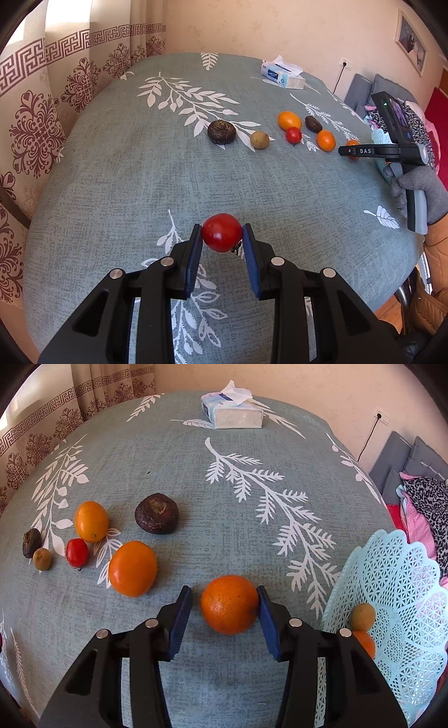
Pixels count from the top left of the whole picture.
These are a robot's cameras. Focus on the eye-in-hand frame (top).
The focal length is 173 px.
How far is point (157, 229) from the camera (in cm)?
15.1
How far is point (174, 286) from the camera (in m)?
0.07
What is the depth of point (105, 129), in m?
0.21
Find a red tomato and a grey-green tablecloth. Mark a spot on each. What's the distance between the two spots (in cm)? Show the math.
Red tomato: pixel (222, 232), depth ~ 11.2 cm
Grey-green tablecloth: pixel (139, 174), depth ~ 18.3 cm
Difference in the image plane ~ 10.5 cm
Depth difference = 18.3 - 11.2 = 7.1 cm
Distance = sqrt(difference in the image plane**2 + depth difference**2) = sqrt(10.5**2 + 7.1**2) = 12.7 cm
